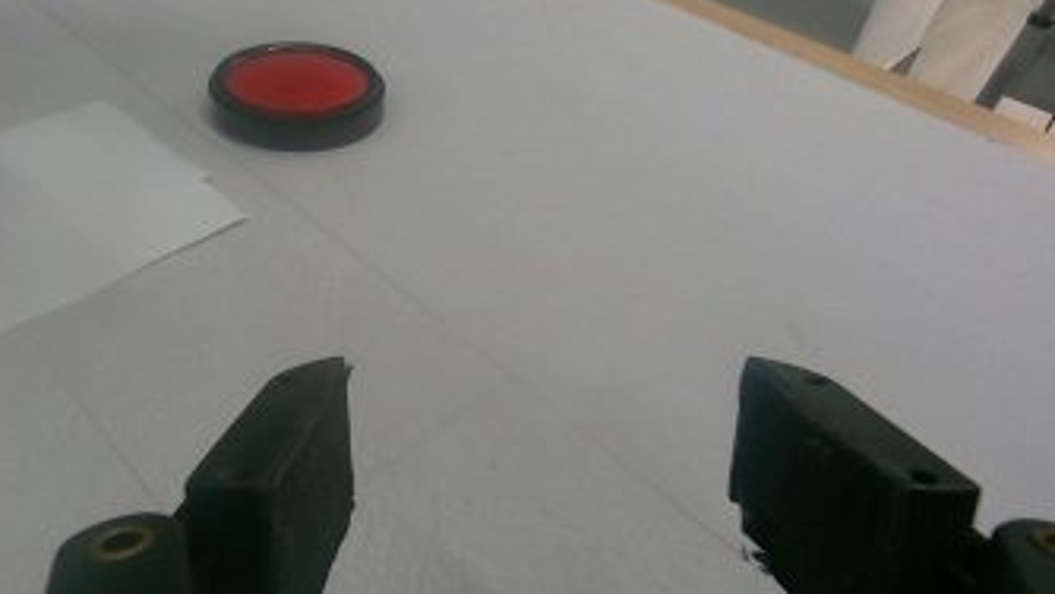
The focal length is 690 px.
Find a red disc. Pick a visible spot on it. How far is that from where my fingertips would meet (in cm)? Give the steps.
Where the fingertips would meet: pixel (536, 408), depth ~ 11.2 cm
Red disc: pixel (289, 80), depth ~ 27.5 cm
Forward = object depth - fingertip depth = 27.5 - 11.2 = 16.3 cm
Right of the fingertips ~ -8.7 cm
Down from the fingertips ~ -12.3 cm
Distance = sqrt(forward**2 + right**2 + down**2) = sqrt(16.3**2 + (-8.7)**2 + (-12.3)**2) = 22.2 cm
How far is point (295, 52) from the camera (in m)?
0.292
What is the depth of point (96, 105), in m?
0.270
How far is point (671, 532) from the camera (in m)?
0.165
